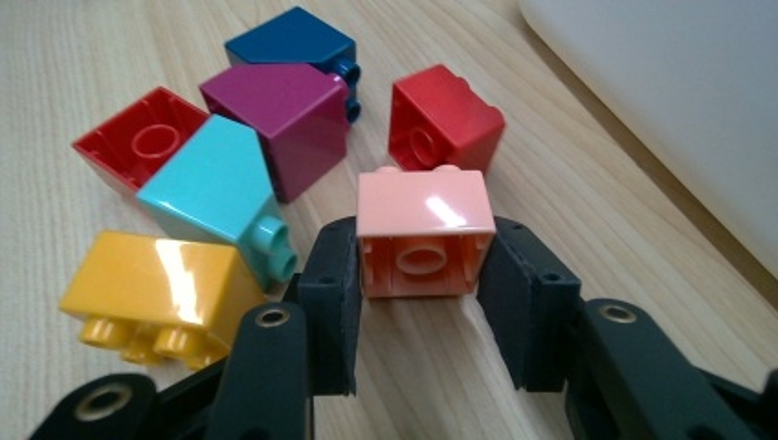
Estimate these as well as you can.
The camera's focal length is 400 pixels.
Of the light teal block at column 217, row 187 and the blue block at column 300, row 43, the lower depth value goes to the light teal block.
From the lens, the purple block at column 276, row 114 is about 110 mm away.
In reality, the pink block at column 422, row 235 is 27 mm wide.
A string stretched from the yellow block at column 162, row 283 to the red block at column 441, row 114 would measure 82 mm.
